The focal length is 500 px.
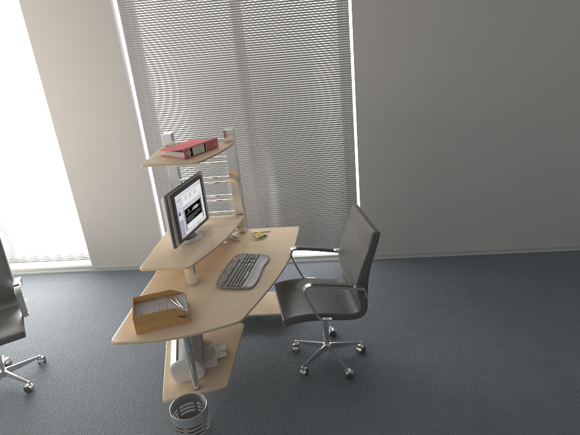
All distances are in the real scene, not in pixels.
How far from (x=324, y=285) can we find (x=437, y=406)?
102cm

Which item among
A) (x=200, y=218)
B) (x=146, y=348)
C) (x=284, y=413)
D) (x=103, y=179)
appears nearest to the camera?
(x=284, y=413)

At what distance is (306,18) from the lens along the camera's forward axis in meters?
4.21

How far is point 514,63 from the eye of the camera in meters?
4.15

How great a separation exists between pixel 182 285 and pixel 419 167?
7.99 ft

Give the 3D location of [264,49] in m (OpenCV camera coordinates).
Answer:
(-0.22, -1.45, 4.33)

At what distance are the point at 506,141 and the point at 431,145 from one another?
0.64 metres

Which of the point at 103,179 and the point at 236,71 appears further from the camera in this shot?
the point at 103,179

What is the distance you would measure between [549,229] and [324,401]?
9.36ft

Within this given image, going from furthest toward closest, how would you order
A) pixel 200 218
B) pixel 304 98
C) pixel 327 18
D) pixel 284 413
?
pixel 304 98 > pixel 327 18 > pixel 200 218 > pixel 284 413

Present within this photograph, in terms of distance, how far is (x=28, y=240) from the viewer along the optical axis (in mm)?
5292

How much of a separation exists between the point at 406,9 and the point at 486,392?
116 inches

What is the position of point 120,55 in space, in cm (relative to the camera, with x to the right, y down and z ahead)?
(-148, -142, 438)

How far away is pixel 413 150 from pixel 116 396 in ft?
10.2

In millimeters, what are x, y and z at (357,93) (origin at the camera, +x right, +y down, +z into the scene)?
(581, -1076, 4347)

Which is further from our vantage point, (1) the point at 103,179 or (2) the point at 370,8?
(1) the point at 103,179

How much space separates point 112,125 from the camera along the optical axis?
183 inches

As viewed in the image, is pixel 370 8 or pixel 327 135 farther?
pixel 327 135

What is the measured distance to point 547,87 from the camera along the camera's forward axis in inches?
165

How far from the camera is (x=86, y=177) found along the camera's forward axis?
191 inches

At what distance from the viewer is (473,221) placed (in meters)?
4.72

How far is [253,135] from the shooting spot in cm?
464

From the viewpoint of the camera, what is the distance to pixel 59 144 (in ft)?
15.6
